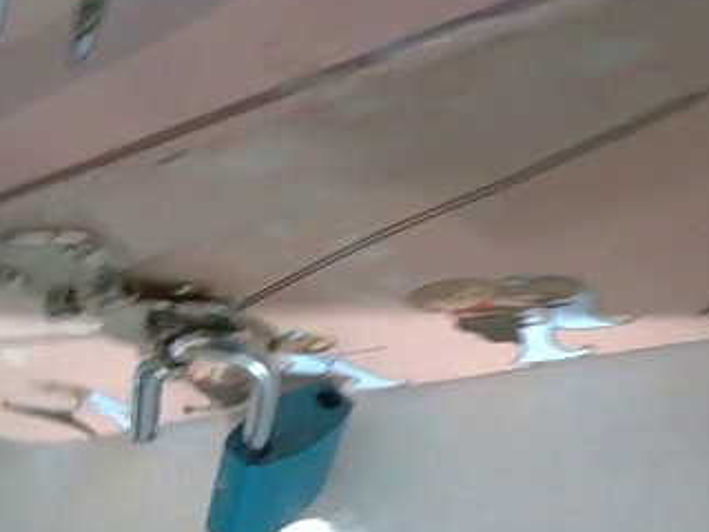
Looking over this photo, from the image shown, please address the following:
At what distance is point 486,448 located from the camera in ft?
0.499

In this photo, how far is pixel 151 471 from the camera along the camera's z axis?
20.3 cm

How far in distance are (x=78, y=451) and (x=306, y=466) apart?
0.092 metres

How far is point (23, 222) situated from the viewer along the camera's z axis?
0.353 ft

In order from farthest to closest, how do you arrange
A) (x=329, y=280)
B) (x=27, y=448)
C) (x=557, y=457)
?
(x=27, y=448), (x=557, y=457), (x=329, y=280)

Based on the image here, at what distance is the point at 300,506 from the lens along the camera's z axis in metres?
0.156

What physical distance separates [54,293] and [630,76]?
0.085m

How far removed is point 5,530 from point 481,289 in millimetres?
162

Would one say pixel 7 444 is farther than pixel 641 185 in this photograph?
Yes

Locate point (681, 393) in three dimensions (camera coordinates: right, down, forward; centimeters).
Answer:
(5.2, 2.0, 13.4)

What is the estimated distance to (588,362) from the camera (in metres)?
0.146

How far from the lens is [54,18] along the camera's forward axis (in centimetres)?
11.5

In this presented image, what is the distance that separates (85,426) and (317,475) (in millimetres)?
68

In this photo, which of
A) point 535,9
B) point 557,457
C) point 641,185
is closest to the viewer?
point 535,9

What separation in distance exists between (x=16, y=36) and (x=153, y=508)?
0.114m

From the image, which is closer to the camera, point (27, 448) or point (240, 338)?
point (240, 338)

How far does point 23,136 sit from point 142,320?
31mm

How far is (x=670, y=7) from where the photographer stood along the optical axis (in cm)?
6.6

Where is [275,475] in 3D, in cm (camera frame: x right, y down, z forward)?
(-1.3, 3.5, 14.5)

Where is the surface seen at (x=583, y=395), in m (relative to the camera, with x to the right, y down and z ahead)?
(0.039, 0.022, 0.145)

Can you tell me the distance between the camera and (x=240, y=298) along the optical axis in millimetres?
125

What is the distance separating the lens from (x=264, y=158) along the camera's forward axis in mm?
90
